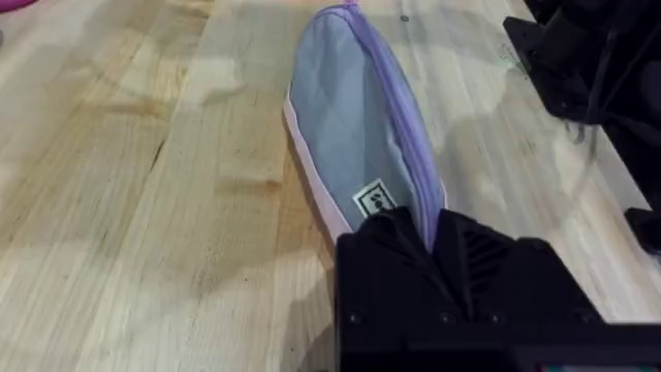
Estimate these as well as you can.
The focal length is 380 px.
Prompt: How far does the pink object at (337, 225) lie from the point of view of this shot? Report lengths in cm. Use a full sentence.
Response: Relative to the camera, the pink object at (337, 225) sits at a depth of 19.5 centimetres.

